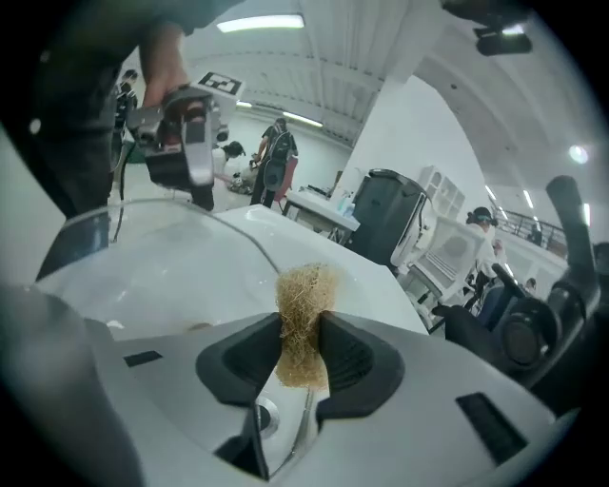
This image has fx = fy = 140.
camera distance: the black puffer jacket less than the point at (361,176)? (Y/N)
not in this picture
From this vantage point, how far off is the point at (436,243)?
94.8 cm
